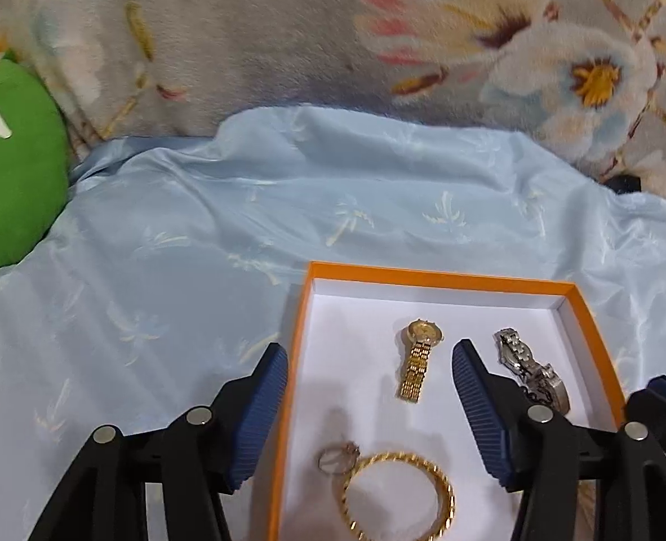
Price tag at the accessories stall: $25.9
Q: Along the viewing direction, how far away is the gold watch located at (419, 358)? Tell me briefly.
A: The gold watch located at (419, 358) lies at roughly 0.203 meters from the camera.
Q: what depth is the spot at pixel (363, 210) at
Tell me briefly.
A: The spot at pixel (363, 210) is at a depth of 0.293 meters.
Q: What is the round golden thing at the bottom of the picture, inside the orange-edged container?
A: a twisted gold bangle
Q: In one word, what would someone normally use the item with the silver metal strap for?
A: timekeeping
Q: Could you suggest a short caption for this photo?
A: Robot gripper above a jewelry tray
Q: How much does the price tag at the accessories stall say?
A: $25.9
